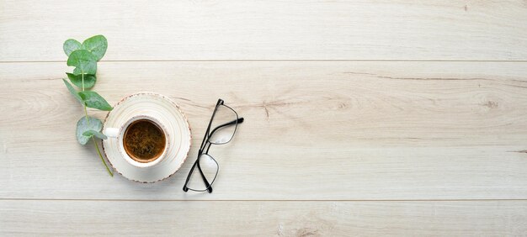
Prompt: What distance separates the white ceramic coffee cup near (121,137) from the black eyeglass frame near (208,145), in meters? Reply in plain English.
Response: In the real scene, the white ceramic coffee cup near (121,137) and the black eyeglass frame near (208,145) are separated by 0.133 meters, point to point.

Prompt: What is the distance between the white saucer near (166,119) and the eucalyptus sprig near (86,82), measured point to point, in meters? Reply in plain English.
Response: From the white saucer near (166,119) to the eucalyptus sprig near (86,82) it is 0.130 meters.

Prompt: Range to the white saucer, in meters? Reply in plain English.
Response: The distance between the lens and the white saucer is 1.074 meters.

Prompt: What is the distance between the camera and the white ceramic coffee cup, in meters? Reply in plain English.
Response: The range from the camera to the white ceramic coffee cup is 1.036 meters.

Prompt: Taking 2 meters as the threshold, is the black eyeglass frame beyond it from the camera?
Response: Nope.

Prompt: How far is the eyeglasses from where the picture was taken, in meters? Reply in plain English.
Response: The eyeglasses is at a depth of 1.098 meters.

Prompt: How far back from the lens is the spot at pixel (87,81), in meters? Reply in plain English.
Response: The camera sees the spot at pixel (87,81) at a depth of 1.081 meters.

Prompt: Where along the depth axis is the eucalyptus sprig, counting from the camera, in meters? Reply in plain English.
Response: Seen from the camera, the eucalyptus sprig lies at a depth of 1.081 meters.

